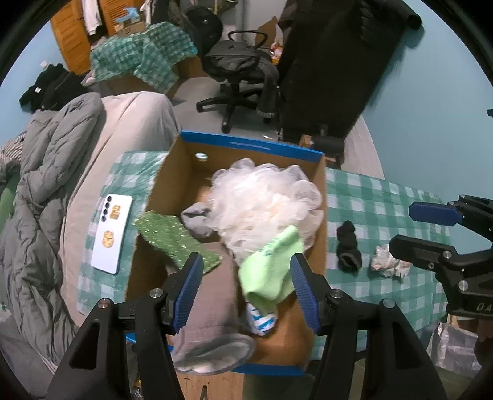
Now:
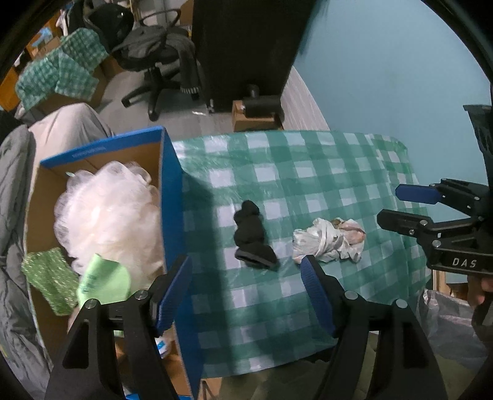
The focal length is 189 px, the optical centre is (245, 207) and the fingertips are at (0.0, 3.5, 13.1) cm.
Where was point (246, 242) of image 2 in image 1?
[349, 248]
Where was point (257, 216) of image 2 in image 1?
[353, 233]
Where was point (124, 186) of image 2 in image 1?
[304, 185]
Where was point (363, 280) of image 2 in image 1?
[403, 298]
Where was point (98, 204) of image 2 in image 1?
[280, 191]
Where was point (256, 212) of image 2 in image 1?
[353, 230]
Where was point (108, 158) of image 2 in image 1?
[267, 158]
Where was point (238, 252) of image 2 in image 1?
[346, 254]
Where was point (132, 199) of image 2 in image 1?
[309, 196]
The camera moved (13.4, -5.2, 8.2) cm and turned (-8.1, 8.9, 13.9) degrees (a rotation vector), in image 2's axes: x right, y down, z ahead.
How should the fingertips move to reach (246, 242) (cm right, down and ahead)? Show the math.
Match in image 1: (349, 248)
Lens distortion: too large to triangulate
Depth ≈ 22.5 cm
Right of the camera = (x - centre x) × depth / focal length = (246 - 245) × 22.5 / 189 = 0.1 cm
Down from the camera = (y - centre y) × depth / focal length = (242 - 207) × 22.5 / 189 = 4.2 cm
Offset = (right, down, depth) - fingertips = (0.1, 4.2, 22.5) - (0.0, 3.5, 13.1) = (0.1, 0.7, 9.4) cm
If I closed now, would that point be between the fingertips? no
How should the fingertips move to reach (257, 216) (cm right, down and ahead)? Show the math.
Match in image 1: (353, 233)
Lens distortion: too large to triangulate
Depth ≈ 24.6 cm
Right of the camera = (x - centre x) × depth / focal length = (257 - 245) × 24.6 / 189 = 1.6 cm
Down from the camera = (y - centre y) × depth / focal length = (216 - 207) × 24.6 / 189 = 1.2 cm
Offset = (right, down, depth) - fingertips = (1.6, 1.2, 24.6) - (0.0, 3.5, 13.1) = (1.6, -2.3, 11.5) cm
If I closed now, would that point be between the fingertips? no
